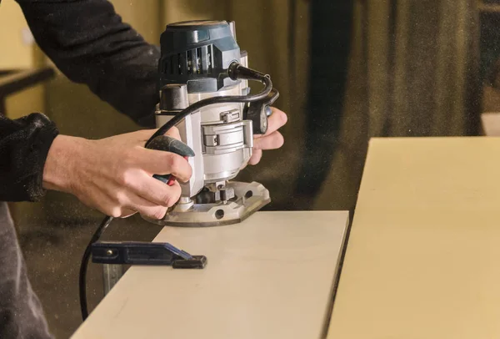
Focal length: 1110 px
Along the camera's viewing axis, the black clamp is 1.30m out.
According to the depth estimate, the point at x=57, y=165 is 1.29m from the camera.
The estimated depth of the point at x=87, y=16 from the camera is 1.64m.
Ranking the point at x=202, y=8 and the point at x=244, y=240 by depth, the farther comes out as the point at x=202, y=8.
